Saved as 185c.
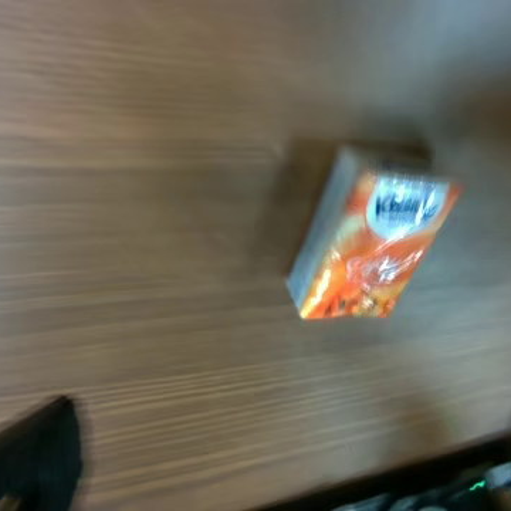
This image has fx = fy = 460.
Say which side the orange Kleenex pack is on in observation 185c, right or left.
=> right
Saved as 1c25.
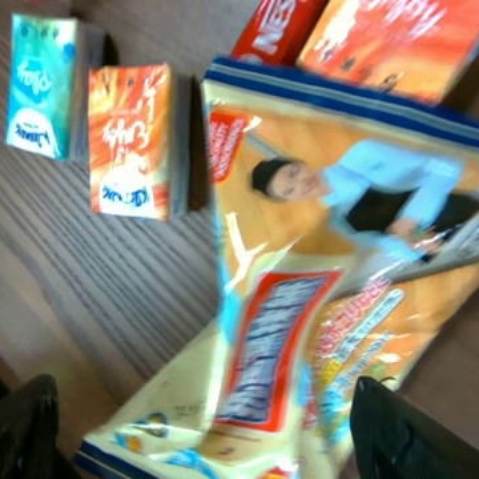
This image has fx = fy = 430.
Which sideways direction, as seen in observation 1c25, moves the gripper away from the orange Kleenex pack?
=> right
